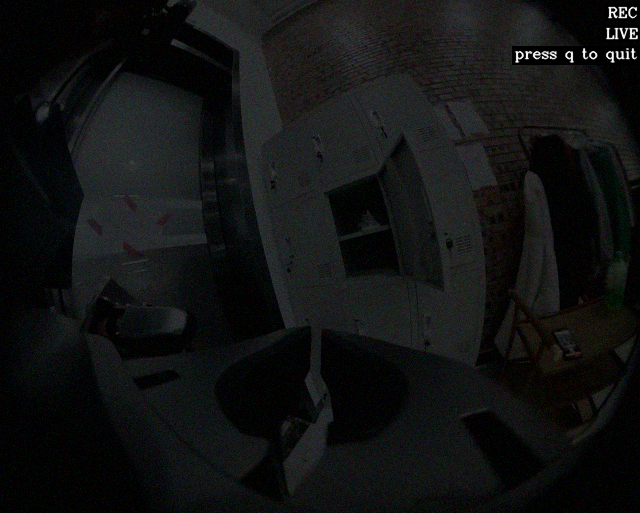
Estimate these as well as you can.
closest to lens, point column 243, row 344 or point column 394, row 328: Point column 243, row 344.
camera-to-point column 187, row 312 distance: 100 millimetres.
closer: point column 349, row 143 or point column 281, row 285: Point column 349, row 143.
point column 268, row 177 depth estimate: 802 millimetres.
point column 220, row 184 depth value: 740 millimetres.
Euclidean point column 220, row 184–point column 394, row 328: 1178 millimetres.
